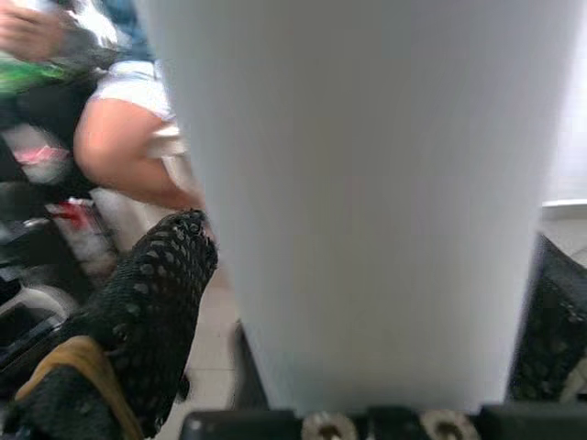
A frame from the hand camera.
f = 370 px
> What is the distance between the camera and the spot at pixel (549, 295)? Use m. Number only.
0.061
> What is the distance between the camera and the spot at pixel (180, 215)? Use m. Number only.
0.085
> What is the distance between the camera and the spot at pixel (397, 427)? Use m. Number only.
0.053
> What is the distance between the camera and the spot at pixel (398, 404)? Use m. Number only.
0.061
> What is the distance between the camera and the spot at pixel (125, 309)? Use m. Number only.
0.060
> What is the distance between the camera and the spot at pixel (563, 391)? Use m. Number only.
0.061
